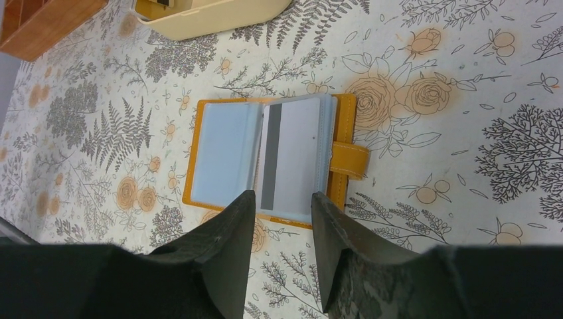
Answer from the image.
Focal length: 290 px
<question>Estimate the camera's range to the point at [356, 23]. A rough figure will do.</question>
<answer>0.23 m</answer>
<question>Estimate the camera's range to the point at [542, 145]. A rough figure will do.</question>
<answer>0.16 m</answer>
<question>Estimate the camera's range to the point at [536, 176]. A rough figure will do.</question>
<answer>0.16 m</answer>
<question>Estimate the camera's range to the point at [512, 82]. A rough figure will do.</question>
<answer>0.17 m</answer>
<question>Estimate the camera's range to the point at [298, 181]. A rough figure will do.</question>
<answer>0.21 m</answer>
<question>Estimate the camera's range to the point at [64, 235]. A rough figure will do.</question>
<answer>0.40 m</answer>
